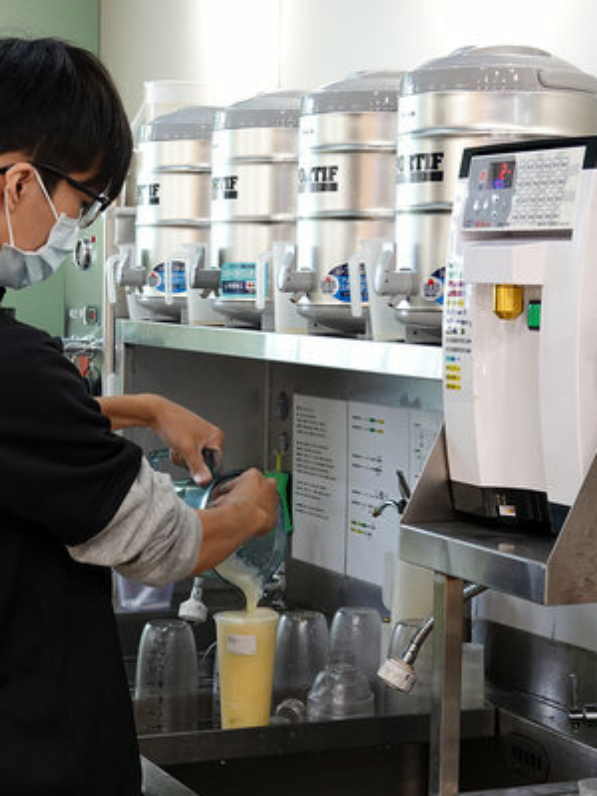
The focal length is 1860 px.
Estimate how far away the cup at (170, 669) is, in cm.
252.0
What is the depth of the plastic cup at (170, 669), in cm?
252.0
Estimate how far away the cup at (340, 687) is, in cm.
263.0
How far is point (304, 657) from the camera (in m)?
2.648
